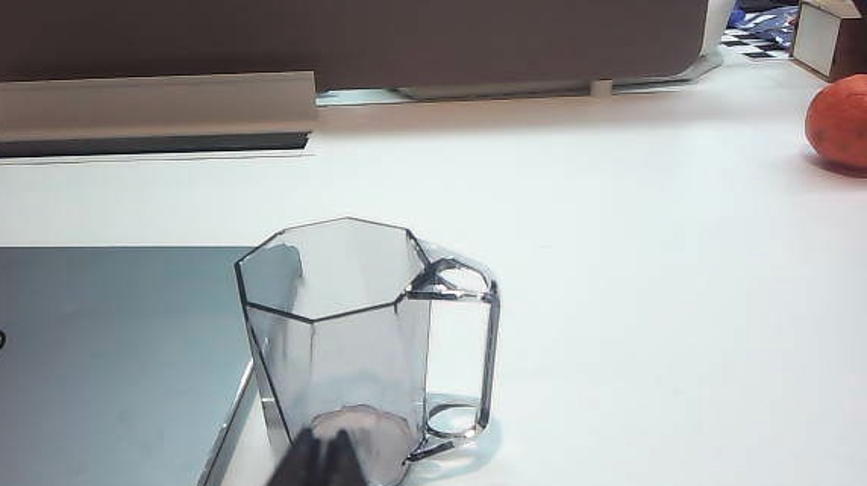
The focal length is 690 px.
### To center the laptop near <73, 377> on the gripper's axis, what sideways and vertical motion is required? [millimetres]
157 mm to the left; 186 mm down

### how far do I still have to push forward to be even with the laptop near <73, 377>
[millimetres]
Approx. 187 mm

